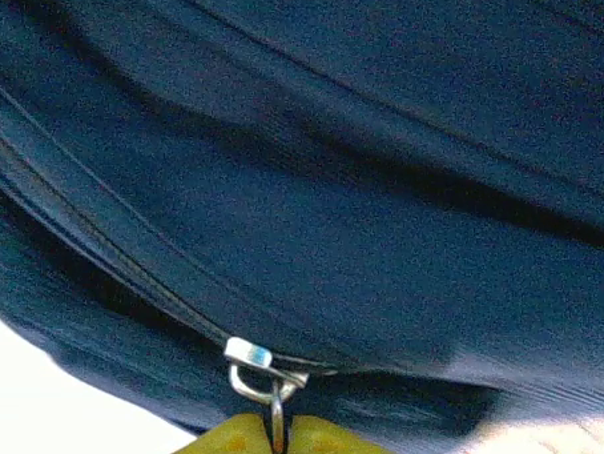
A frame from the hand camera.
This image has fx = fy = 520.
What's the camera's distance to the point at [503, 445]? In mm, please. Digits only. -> 135
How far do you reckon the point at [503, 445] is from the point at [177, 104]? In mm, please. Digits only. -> 118
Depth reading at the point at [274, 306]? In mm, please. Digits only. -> 101
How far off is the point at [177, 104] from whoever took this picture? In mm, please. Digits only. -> 116
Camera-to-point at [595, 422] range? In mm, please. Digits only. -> 133
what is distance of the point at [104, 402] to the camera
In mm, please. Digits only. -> 152
